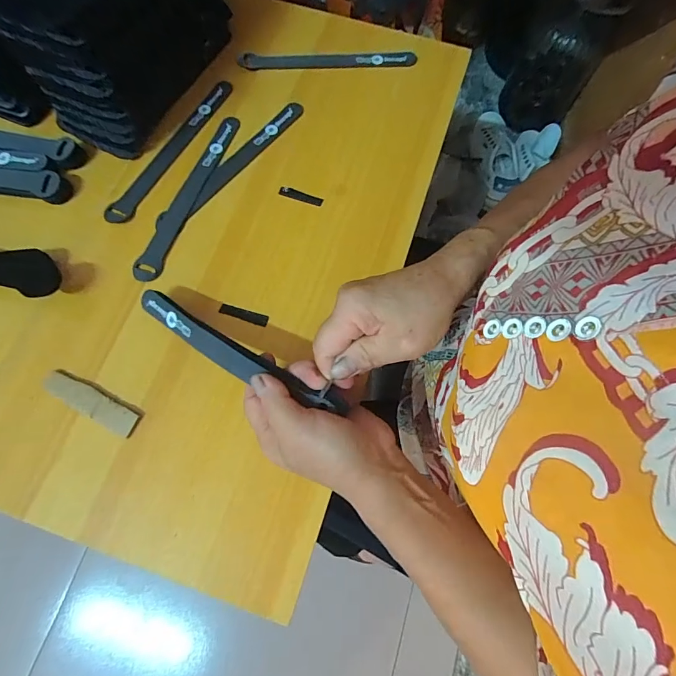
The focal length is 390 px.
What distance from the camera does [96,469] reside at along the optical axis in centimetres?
31.2

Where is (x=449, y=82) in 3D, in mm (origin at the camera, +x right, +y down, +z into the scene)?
(127, -289, 443)

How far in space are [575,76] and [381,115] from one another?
720mm

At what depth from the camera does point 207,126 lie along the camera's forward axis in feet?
1.343

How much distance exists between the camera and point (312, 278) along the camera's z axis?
1.192 ft

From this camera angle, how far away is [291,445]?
244mm

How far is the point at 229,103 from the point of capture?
424 millimetres

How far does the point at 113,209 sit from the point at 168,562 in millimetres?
316

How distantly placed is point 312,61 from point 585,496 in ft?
1.598

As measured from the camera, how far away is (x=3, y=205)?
0.385m

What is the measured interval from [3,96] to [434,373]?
18.84 inches

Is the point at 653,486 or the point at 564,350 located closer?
the point at 653,486

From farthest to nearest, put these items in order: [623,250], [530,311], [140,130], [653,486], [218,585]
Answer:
1. [140,130]
2. [218,585]
3. [530,311]
4. [623,250]
5. [653,486]

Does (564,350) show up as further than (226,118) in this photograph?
No

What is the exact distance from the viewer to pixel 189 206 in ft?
1.244

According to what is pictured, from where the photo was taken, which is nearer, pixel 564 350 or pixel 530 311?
pixel 564 350

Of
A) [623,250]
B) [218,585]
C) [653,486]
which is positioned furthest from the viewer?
[218,585]

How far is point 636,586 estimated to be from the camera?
0.455 ft

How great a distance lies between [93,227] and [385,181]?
28.5 cm

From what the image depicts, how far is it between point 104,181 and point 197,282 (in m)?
0.150

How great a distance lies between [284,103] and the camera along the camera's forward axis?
42.9cm

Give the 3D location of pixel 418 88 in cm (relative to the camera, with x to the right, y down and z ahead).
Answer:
(9.1, -28.2, 44.3)

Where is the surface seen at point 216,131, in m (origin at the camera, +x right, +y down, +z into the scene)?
(-0.127, -0.215, 0.410)
